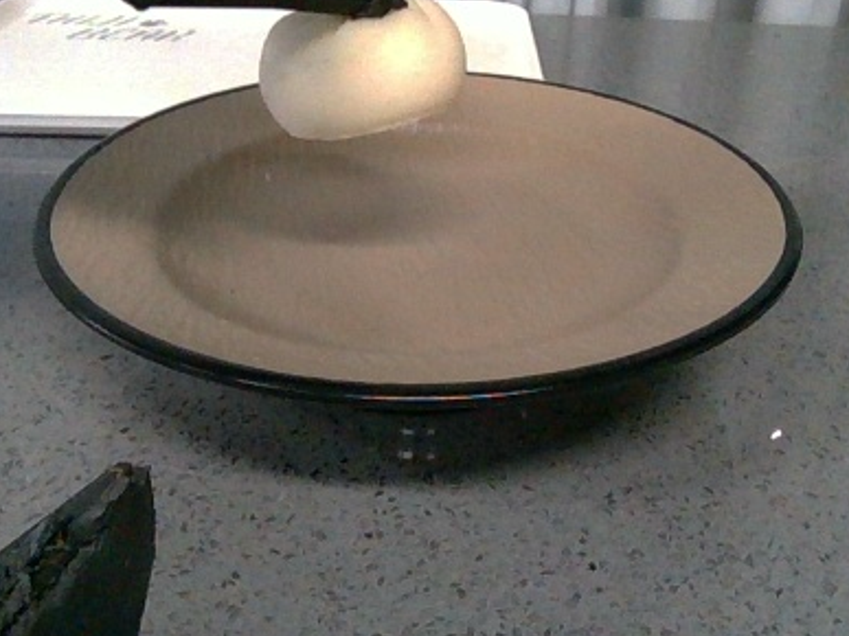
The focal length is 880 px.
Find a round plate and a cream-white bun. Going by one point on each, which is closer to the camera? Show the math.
Round plate: at (540, 240), depth ≈ 29.7 cm
Cream-white bun: at (341, 77), depth ≈ 26.3 cm
Comparison: 26.3 < 29.7
Closer: cream-white bun
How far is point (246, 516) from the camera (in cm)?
21.3
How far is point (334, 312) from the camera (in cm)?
26.5
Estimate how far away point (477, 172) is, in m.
0.334
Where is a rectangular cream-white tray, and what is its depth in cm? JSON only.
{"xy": [44, 64], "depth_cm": 54.4}
